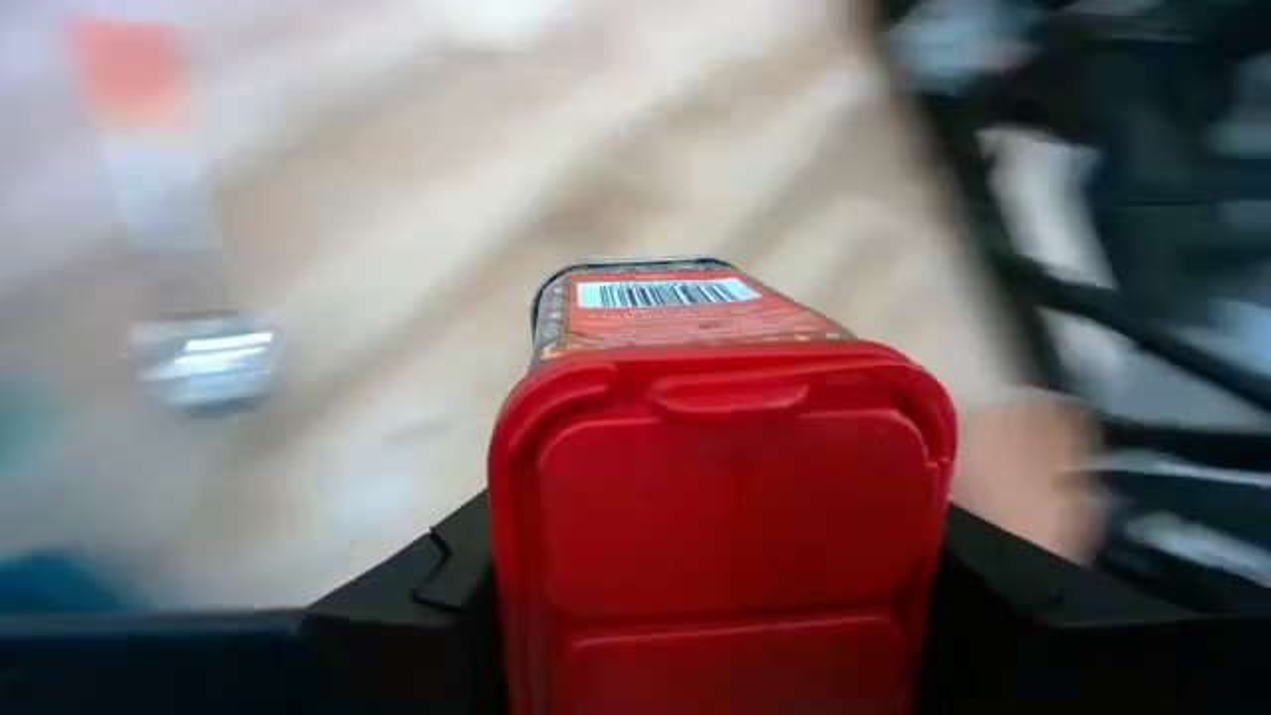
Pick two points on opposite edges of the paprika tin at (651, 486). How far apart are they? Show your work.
Actual size ≈ 4.6 cm
Edge pixels: (489, 486), (948, 486)
Size in pixels = 948 - 489 = 459 px
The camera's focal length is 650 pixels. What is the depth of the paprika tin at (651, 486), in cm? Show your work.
Depth = focal length · actual size / size in pixels = 650 · 4.6 / 459 = 6.5 cm
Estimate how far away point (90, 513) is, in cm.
25.8
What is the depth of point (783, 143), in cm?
48.3
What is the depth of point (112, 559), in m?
0.26
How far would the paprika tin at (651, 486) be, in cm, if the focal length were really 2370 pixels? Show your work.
Depth = focal length · actual size / size in pixels = 2370 · 4.6 / 459 = 23.8 cm
